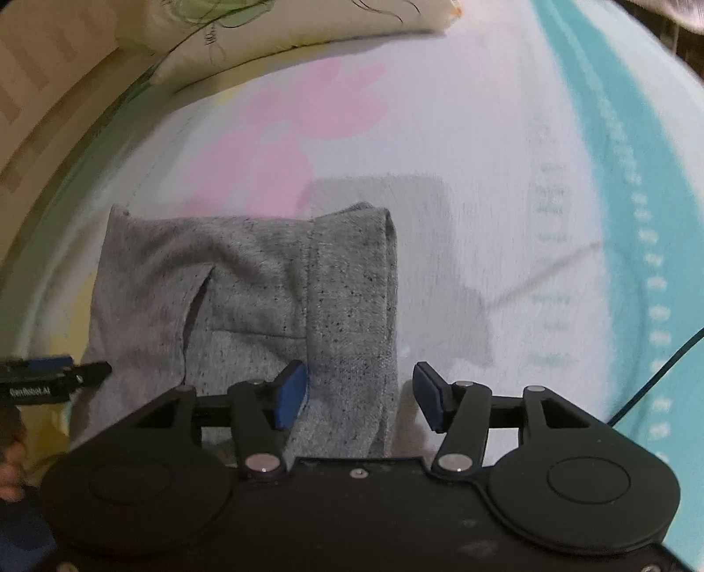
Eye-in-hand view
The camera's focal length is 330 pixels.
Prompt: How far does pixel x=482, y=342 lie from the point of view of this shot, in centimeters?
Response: The depth is 15 centimeters.

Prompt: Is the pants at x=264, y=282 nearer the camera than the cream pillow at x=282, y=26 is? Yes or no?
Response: Yes

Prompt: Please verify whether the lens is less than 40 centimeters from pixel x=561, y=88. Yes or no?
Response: Yes

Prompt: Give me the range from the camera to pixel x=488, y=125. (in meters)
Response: Looks like 0.22 meters.

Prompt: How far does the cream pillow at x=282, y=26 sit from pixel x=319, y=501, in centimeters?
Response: About 60 centimeters.

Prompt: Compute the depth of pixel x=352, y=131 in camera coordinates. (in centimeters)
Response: 25 centimeters.

